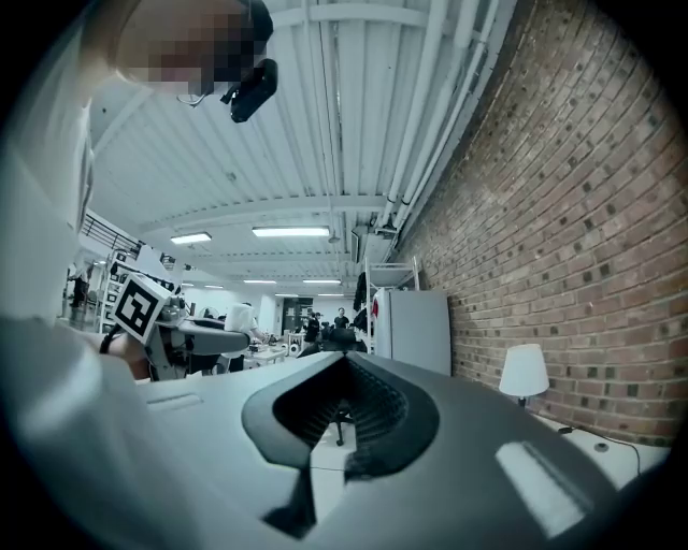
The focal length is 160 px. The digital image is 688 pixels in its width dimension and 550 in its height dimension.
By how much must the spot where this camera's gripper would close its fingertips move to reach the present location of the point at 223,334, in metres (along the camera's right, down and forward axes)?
(-0.155, 0.028, 0.072)

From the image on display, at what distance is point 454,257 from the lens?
1161mm

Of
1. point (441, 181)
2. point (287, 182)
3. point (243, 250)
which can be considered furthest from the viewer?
point (243, 250)

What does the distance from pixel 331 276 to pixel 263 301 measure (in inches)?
84.28

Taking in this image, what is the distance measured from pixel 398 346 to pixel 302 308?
366.0 cm

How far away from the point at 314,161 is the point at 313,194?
1.710ft

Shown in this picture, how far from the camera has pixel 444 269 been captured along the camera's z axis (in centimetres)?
130.6

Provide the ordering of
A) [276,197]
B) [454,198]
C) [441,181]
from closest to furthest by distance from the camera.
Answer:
[454,198]
[441,181]
[276,197]

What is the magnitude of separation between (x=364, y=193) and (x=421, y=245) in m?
0.993

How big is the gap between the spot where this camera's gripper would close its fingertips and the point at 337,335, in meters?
1.982

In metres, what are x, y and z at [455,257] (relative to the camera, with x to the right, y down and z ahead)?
(0.862, -0.127, 1.147)

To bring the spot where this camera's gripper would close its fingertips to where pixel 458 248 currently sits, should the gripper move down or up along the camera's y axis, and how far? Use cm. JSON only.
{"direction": "up", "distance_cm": 24.3}

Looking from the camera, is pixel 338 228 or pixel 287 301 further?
pixel 287 301

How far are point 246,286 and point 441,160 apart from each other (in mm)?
5370

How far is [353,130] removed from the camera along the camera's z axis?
3.992 feet

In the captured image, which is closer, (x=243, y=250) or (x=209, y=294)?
(x=243, y=250)

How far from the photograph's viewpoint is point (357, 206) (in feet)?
6.525

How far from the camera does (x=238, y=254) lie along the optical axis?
392.3 centimetres

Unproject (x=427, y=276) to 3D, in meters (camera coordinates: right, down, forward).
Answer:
(0.870, 0.035, 1.642)

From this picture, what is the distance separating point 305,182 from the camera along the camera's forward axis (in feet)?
6.006

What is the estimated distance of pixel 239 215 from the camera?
2067 mm

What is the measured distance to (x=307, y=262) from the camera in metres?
3.900

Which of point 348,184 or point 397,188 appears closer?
point 397,188

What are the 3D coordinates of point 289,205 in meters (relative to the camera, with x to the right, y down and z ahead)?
(-0.756, -0.911, 2.037)

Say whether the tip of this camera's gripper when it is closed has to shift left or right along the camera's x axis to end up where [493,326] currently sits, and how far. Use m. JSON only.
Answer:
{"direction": "right", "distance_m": 0.865}

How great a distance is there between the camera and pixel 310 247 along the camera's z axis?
11.859 feet

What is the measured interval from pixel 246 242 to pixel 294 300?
1.987 meters
